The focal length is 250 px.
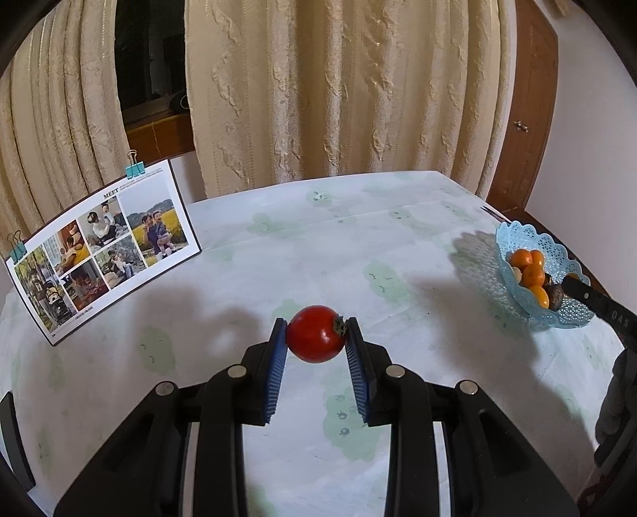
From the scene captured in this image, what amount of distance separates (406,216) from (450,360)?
26.5 cm

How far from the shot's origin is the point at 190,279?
0.944 feet

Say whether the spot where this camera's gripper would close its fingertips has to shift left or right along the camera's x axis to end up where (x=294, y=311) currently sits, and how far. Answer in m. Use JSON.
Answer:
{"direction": "left", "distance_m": 0.023}

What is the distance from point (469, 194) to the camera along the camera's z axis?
495 mm

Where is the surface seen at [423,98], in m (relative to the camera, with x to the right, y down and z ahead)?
(0.359, -0.547, 0.627)

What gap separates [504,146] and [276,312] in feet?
5.527

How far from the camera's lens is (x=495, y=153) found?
2.600 feet

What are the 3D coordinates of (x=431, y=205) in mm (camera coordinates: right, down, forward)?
(228, -113, 437)

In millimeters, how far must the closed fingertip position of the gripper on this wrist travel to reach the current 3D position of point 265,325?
128

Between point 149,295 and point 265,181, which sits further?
point 265,181

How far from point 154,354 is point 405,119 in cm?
92.1

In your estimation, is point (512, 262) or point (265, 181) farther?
point (265, 181)

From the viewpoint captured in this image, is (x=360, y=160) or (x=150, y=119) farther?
(x=360, y=160)

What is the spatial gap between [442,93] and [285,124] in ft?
1.999

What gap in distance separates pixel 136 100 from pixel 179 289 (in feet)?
2.271

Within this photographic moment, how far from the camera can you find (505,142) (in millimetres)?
1066

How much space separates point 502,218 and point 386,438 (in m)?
0.502

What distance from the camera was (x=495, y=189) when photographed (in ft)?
4.356

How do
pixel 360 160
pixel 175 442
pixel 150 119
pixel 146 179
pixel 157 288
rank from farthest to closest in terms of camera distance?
1. pixel 360 160
2. pixel 150 119
3. pixel 157 288
4. pixel 146 179
5. pixel 175 442

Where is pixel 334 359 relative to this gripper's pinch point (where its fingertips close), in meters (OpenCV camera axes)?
(0.017, 0.057, 0.086)

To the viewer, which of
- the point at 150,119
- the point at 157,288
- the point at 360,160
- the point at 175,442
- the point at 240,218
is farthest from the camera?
the point at 360,160

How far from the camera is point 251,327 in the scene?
0.241 metres

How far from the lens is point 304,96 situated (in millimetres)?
561

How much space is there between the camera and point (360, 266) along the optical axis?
30.8 cm

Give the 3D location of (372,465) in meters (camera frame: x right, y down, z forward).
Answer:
(0.044, 0.161, 0.141)

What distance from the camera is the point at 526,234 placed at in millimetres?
307

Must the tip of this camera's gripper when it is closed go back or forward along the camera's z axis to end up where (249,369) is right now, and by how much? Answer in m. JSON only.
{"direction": "back", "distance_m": 0.052}
